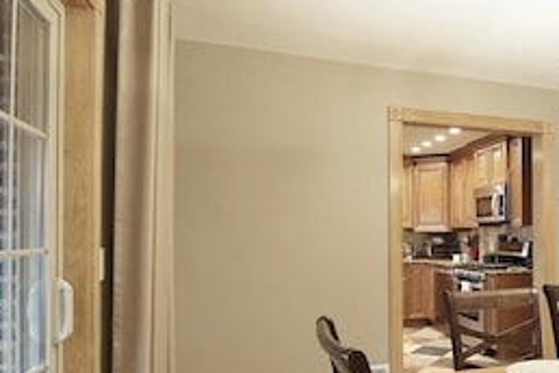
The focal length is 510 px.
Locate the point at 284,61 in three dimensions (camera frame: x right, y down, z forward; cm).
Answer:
(10, -77, 341)

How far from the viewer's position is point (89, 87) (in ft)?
6.59

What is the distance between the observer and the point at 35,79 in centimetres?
190

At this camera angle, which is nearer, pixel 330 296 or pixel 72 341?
pixel 72 341

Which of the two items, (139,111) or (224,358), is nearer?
(139,111)

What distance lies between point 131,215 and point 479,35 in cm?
207

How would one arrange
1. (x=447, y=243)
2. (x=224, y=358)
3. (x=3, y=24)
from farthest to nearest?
(x=447, y=243) → (x=224, y=358) → (x=3, y=24)

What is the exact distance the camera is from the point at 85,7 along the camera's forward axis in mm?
2035

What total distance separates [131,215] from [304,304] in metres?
1.43

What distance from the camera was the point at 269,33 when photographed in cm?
317

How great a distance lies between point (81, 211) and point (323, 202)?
169cm

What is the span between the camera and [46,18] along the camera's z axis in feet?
6.28

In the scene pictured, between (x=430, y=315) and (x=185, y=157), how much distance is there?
4509 mm

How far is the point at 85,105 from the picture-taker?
199 cm

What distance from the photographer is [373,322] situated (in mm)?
3319

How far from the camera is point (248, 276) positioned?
10.8 ft

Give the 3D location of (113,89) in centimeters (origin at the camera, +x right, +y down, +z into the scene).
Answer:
(-60, -38, 243)

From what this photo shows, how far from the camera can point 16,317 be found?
172 cm

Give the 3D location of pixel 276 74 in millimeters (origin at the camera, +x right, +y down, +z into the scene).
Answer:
(44, -684, 3404)

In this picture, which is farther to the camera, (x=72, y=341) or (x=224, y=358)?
(x=224, y=358)

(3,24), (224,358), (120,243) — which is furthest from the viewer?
(224,358)

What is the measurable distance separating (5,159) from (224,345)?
1879 mm

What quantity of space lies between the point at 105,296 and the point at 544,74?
3003 millimetres
